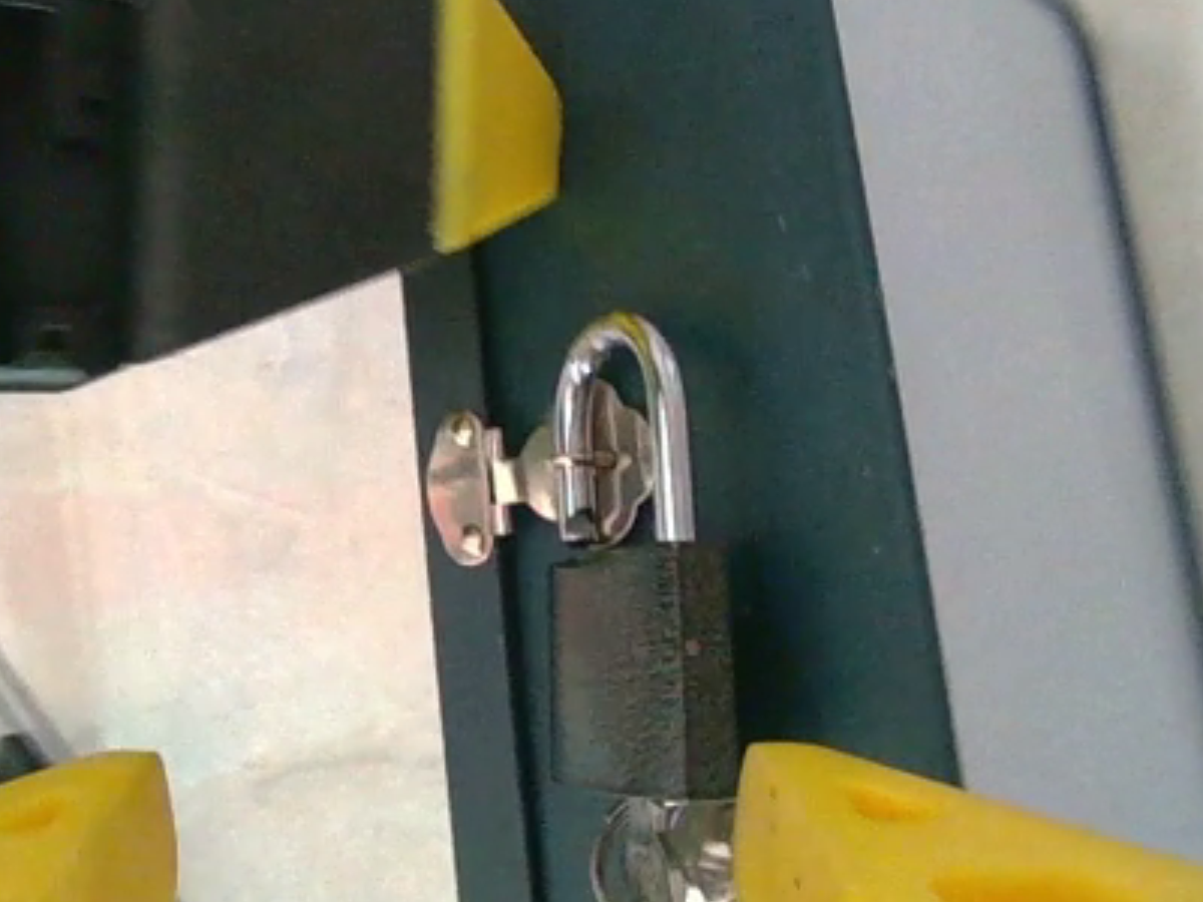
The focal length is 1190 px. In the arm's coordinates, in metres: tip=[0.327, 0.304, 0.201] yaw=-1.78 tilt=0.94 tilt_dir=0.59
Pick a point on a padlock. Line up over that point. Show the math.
Padlock: at (642, 608)
Spot straight below the gripper: (824, 718)
Error right in the image ≈ -0.012 m
Error up in the image ≈ 0.013 m
Image right, in the arm's axes = (cos(yaw), sin(yaw)) = (cos(-1.78), sin(-1.78)) = (-0.208, -0.978)
Image up, in the arm's axes = (-sin(yaw), cos(yaw)) = (0.978, -0.208)
Move = error right × image right + error up × image up = -0.012 × (-0.208, -0.978) + 0.013 × (0.978, -0.208) = (0.015, 0.009) m
Goal = tip + move = (0.327, 0.304) + (0.015, 0.009) = (0.342, 0.313) m
Distance to move = √(0.015² + 0.009²) = 0.017 m
Lined up before the move (within 0.02 m)? 0.017 < 0.02, so yes
